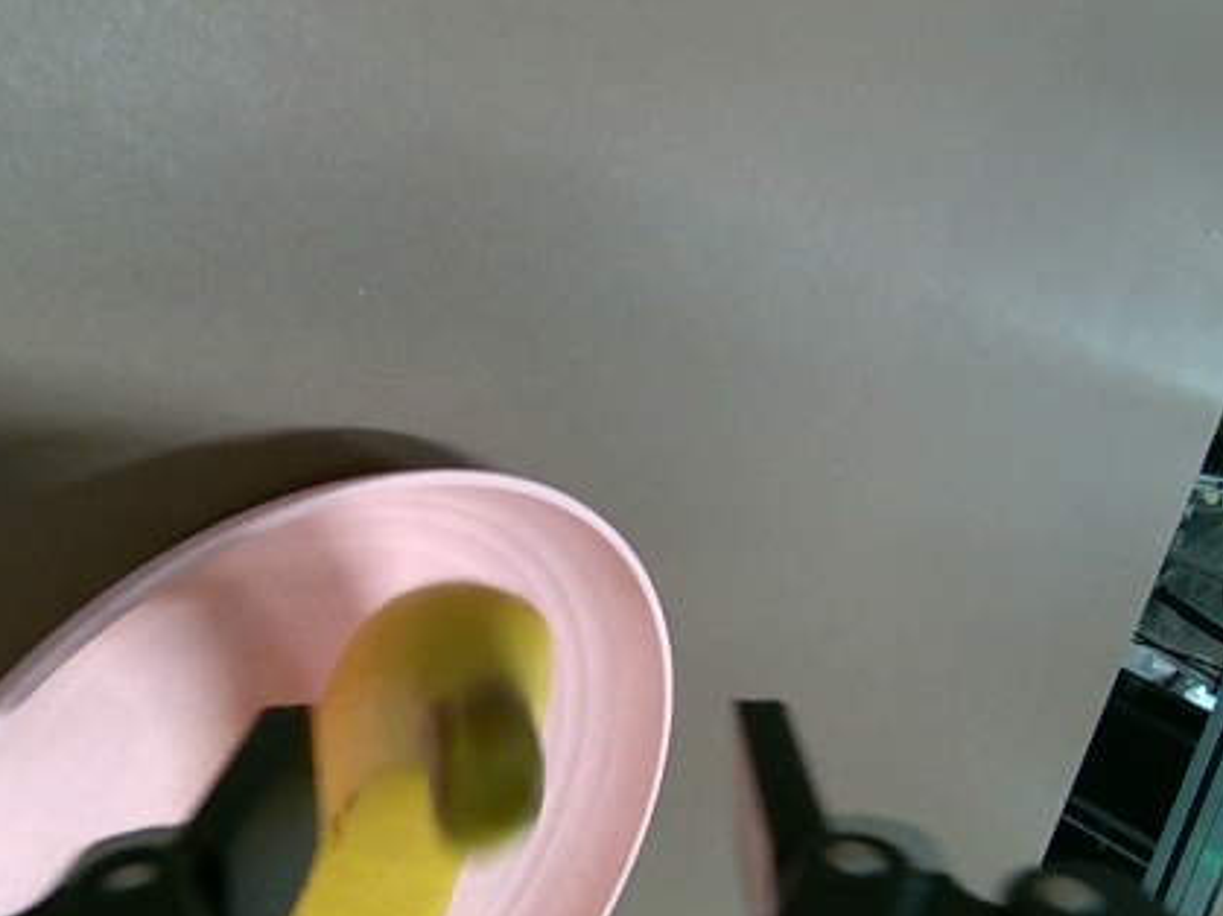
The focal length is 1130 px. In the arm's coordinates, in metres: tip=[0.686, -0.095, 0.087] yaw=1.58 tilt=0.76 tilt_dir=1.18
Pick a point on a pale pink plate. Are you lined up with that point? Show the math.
Pale pink plate: pixel (124, 660)
Going straight down, the gripper lands at: (436, 682)
Gap right in the image ≈ -0.032 m
Gap up in the image ≈ -0.010 m
Image right, in the arm's axes = (cos(yaw), sin(yaw)) = (cos(1.58), sin(1.58)) = (-0.009, 1.000)
Image up, in the arm's axes = (-sin(yaw), cos(yaw)) = (-1.000, -0.009)
Move = gap right * image right + gap up * image up = -0.032 * (-0.009, 1.000) + (-0.010) * (-1.000, -0.009) = (0.010, -0.032) m
Target = tip + move = (0.686, -0.095) + (0.010, -0.032) = (0.696, -0.127) m
Length of the move = sqrt(0.010^2 + (-0.032)^2) = 0.034 m
Lined up (within 0.02 m)? 0.034 >= 0.02, so no
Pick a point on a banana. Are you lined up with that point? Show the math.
Banana: pixel (389, 809)
Going straight down, the gripper lands at: (436, 682)
Gap right in the image ≈ -0.012 m
Gap up in the image ≈ -0.016 m
Image right, in the arm's axes = (cos(yaw), sin(yaw)) = (cos(1.58), sin(1.58)) = (-0.009, 1.000)
Image up, in the arm's axes = (-sin(yaw), cos(yaw)) = (-1.000, -0.009)
Move = gap right * image right + gap up * image up = -0.012 * (-0.009, 1.000) + (-0.016) * (-1.000, -0.009) = (0.016, -0.012) m
Target = tip + move = (0.686, -0.095) + (0.016, -0.012) = (0.702, -0.107) m
Length of the move = sqrt(0.016^2 + (-0.012)^2) = 0.02000 m
Lined up (within 0.02 m)? 0.02000 >= 0.02, so no
